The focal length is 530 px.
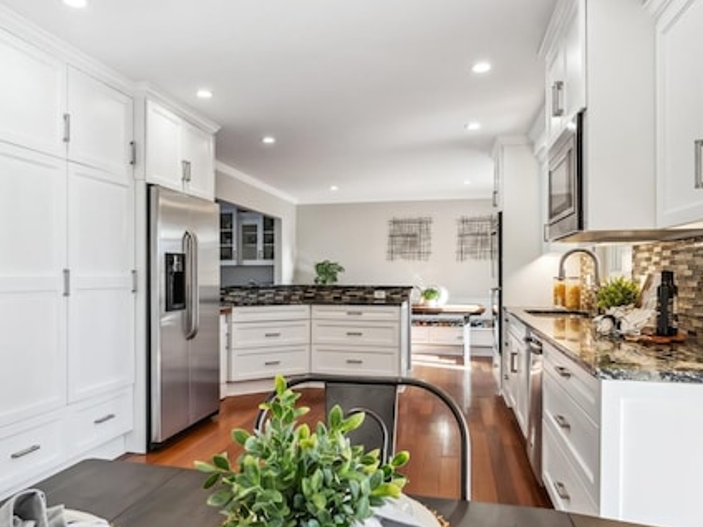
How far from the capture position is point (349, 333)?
499cm

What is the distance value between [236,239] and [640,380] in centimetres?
680

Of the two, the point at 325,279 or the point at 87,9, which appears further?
the point at 325,279

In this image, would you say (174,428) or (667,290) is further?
(174,428)

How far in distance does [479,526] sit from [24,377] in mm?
2304

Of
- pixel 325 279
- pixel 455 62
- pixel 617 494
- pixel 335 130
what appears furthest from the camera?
pixel 325 279

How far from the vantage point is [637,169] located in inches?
81.9

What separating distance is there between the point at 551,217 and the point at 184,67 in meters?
2.19

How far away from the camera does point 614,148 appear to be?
2.10m

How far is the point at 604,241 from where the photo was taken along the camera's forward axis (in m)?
2.86

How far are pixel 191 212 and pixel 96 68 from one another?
1123 millimetres

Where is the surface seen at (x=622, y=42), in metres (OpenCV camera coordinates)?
(1.03, -0.85, 2.10)

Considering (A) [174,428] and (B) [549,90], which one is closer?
(B) [549,90]

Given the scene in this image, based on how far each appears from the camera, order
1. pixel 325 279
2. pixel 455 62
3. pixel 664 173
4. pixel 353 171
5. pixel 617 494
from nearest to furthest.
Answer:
1. pixel 617 494
2. pixel 664 173
3. pixel 455 62
4. pixel 353 171
5. pixel 325 279

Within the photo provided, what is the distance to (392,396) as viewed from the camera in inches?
53.7

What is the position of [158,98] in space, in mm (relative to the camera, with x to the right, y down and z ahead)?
(-1270, -1079, 3380)

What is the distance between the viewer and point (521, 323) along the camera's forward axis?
351 cm

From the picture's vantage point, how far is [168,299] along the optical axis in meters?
3.39

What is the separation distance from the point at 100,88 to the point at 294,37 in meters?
1.20

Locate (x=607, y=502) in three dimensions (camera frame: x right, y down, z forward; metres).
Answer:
(0.77, 0.72, 1.63)

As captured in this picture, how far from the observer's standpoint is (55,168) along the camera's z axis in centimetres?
261

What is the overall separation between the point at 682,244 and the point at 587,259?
1.79 m

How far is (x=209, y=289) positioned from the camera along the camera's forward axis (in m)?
3.91
